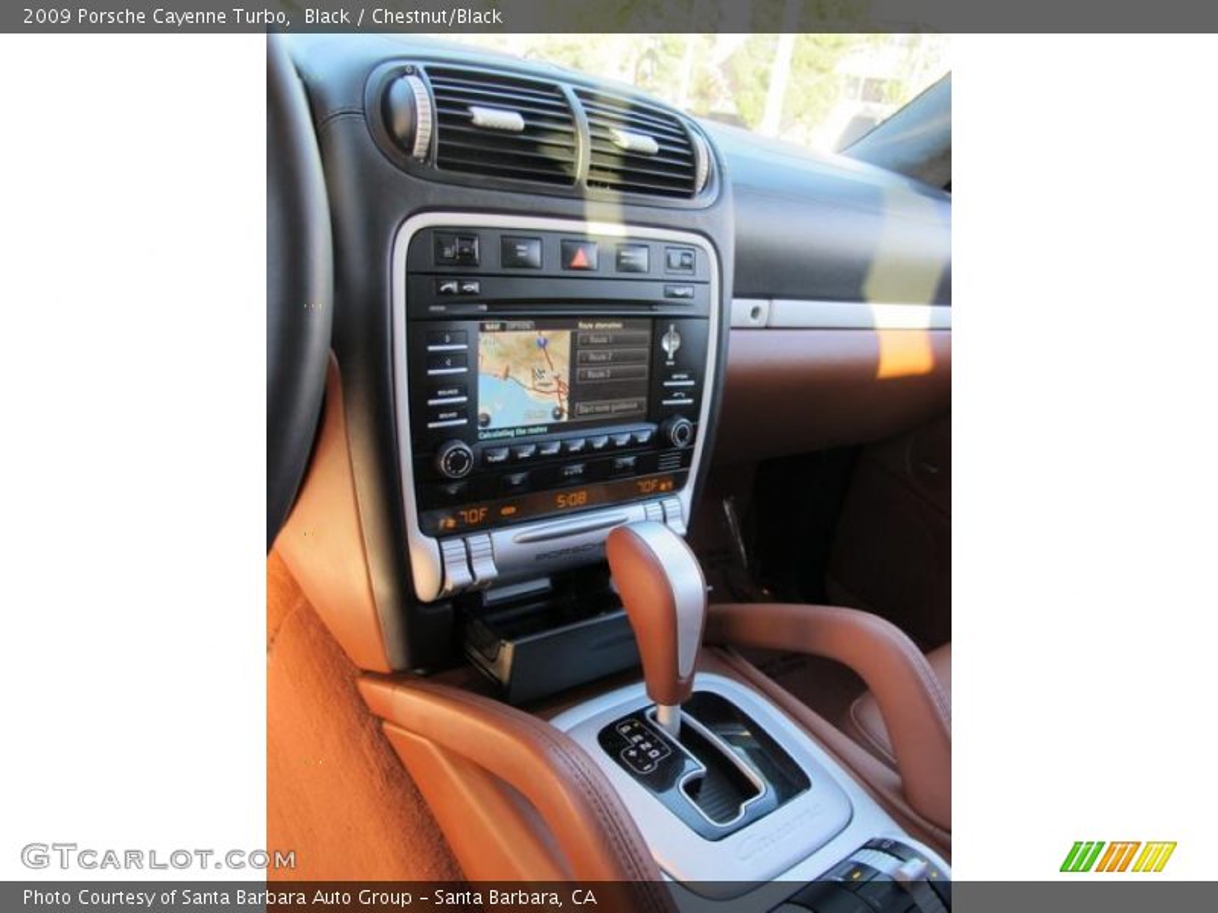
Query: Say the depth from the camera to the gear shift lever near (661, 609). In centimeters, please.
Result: 60.9 cm
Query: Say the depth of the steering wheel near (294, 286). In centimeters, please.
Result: 52.1 cm
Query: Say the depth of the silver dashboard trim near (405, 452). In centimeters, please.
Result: 60.6 cm
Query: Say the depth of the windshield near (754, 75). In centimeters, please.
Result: 101.9 cm
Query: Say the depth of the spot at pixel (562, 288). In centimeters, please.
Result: 64.2 cm
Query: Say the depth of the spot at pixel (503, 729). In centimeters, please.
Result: 60.6 cm
